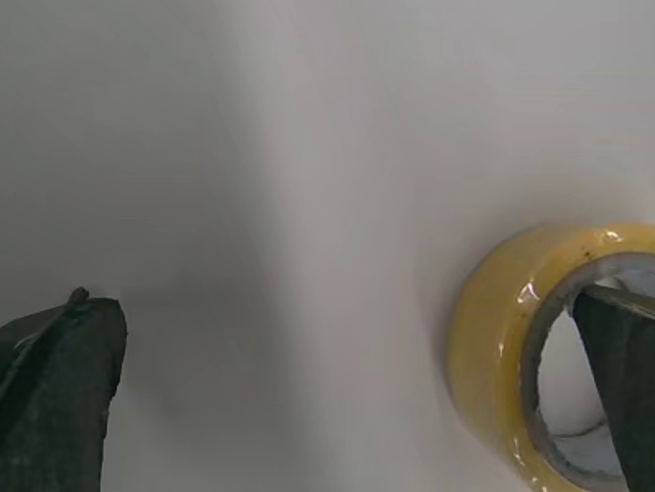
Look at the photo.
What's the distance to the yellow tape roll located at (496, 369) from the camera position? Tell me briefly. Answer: Estimated at 0.097 m.
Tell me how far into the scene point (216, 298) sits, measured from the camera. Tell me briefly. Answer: 0.100 m.
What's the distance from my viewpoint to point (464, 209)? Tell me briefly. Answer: 0.109 m from the camera.
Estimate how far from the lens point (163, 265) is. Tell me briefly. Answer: Roughly 0.097 m from the viewpoint.
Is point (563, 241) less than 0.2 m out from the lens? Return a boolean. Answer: True
